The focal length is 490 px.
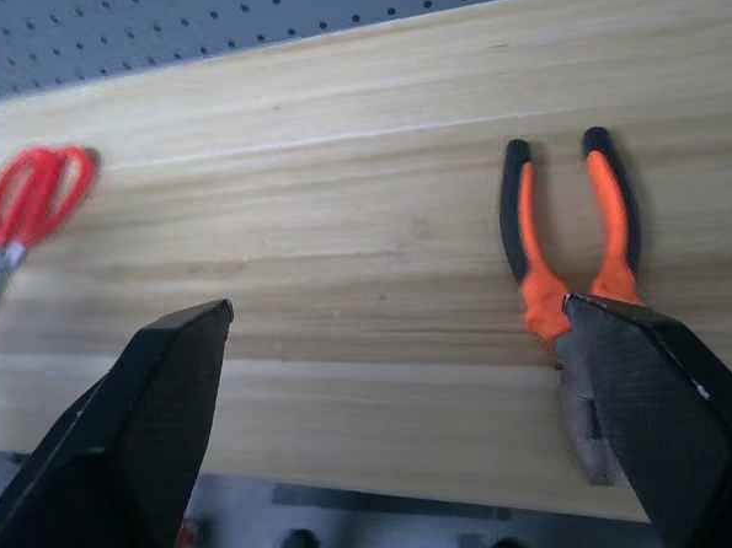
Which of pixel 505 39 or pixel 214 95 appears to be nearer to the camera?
pixel 505 39

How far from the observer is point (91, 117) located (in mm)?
365

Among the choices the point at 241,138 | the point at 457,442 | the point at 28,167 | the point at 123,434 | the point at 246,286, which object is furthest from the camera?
the point at 28,167

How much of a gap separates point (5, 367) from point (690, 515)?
0.338m

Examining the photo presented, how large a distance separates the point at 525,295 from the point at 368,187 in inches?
4.23

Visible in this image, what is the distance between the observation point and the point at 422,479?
0.194 metres

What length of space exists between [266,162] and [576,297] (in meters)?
0.228

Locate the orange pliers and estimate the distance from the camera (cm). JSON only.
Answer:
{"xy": [541, 300], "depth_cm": 19.0}

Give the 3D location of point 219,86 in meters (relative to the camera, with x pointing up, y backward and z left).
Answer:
(0.133, -0.337, 0.104)

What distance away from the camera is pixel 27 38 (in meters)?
0.353

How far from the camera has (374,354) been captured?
221 mm

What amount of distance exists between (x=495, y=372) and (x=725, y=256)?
0.105 meters

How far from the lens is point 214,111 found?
1.073 ft

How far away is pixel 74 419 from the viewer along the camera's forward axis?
2.42 inches

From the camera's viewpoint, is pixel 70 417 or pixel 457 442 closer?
pixel 70 417

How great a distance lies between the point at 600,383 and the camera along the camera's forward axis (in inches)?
3.54

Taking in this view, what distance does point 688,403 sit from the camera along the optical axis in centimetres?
6.6

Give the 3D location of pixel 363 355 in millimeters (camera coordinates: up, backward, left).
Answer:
(-38, -222, 1)
